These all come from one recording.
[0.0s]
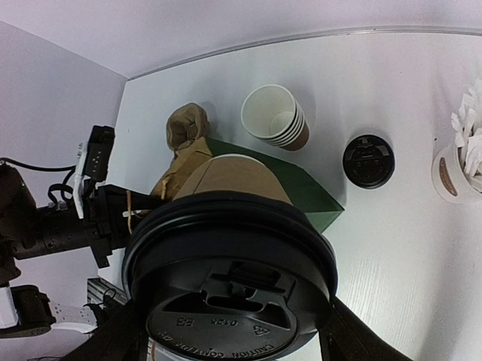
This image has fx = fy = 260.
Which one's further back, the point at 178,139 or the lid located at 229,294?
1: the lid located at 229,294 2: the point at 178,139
2
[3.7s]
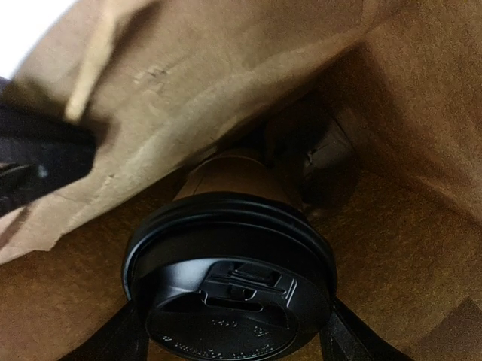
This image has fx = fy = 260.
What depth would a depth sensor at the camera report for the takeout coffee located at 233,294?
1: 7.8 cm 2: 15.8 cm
1
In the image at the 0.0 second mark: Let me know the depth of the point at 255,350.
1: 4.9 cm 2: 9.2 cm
2
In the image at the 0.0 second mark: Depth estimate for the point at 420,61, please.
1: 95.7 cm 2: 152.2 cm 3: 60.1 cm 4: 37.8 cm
4
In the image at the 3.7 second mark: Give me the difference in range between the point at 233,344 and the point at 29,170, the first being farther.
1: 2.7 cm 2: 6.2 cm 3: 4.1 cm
3
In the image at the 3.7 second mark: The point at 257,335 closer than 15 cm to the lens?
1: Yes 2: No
1
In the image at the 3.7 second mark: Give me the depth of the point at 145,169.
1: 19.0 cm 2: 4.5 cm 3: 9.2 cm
3
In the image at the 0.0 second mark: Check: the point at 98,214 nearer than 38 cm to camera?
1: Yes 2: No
1
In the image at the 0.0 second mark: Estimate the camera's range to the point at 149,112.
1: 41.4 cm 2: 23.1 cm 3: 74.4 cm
3
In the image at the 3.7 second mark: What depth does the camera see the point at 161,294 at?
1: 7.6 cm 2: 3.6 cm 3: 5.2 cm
1
